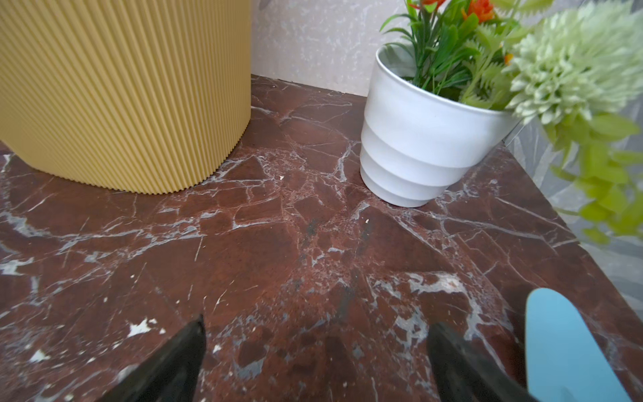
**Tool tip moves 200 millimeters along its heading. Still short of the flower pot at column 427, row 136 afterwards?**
No.

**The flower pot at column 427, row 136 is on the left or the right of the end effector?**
Right, no doubt.

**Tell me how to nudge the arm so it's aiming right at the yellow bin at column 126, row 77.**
112 millimeters left and 89 millimeters up, then it's aligned.

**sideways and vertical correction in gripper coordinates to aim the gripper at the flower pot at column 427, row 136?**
The in-plane displacement from the gripper axis to the flower pot at column 427, row 136 amounts to 89 millimeters right and 52 millimeters up.

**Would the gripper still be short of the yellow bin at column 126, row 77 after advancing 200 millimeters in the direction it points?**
No.

